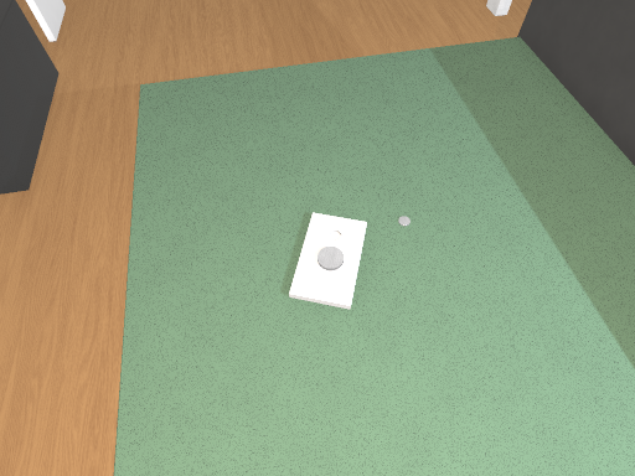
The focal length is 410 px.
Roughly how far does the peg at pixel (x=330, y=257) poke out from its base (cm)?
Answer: 0.7 cm
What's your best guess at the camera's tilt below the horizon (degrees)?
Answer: 56 deg
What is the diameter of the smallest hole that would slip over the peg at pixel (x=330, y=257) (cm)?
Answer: 4.8 cm
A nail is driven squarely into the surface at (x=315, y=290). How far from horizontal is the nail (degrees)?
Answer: 90 deg
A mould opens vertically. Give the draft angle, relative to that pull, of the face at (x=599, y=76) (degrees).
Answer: 0 deg
